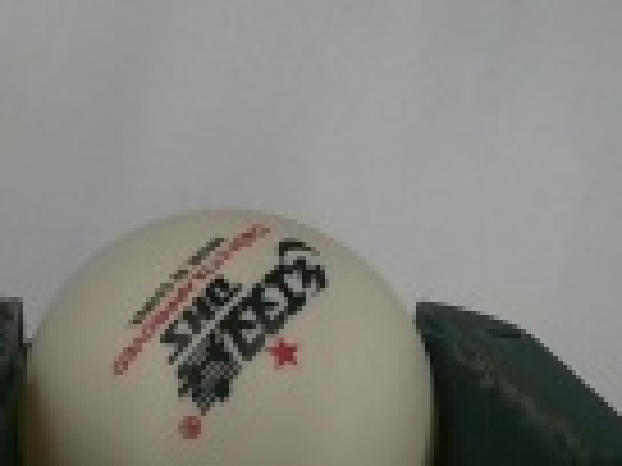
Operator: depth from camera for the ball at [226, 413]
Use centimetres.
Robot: 7.4 cm
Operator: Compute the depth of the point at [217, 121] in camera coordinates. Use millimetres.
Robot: 303 mm
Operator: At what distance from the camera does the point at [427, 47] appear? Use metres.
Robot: 0.306 m
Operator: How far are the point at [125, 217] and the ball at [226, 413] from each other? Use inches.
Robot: 9.0 in
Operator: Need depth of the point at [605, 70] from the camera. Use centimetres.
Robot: 30.0 cm
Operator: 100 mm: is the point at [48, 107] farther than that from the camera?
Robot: yes
